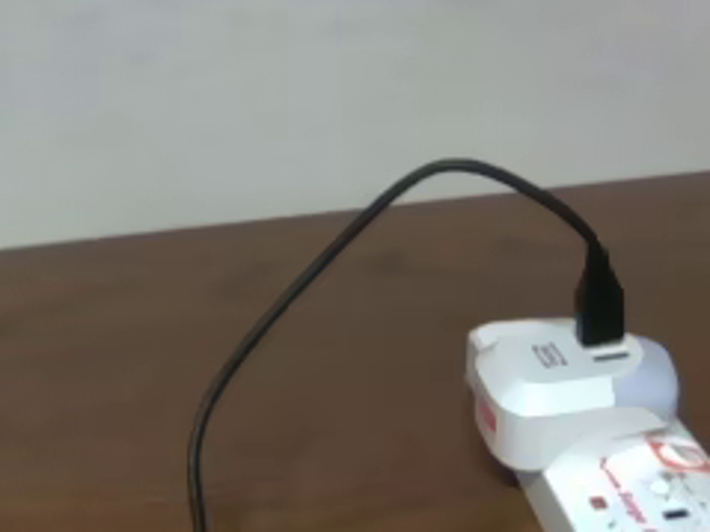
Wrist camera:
The distance between the camera and the spot at (360, 260) comes out to 563 mm.
Measured from the camera, the spot at (155, 316) is 513 mm away.
As the crow flies, the spot at (167, 462) to the spot at (542, 117) is 356 mm.
The depth of the spot at (167, 462) is 396 mm.
The distance from the camera to the spot at (542, 117) is 636 mm.
